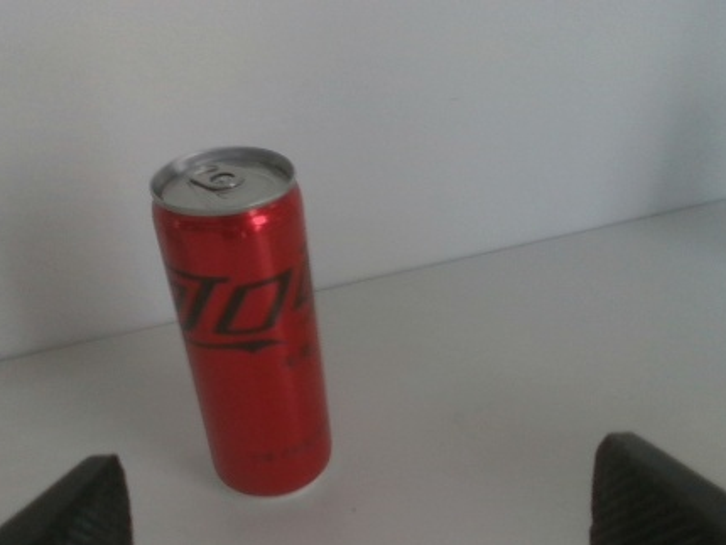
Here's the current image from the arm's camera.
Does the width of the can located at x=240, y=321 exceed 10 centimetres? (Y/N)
N
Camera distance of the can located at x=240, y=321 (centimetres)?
28.1
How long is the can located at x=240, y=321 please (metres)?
0.153
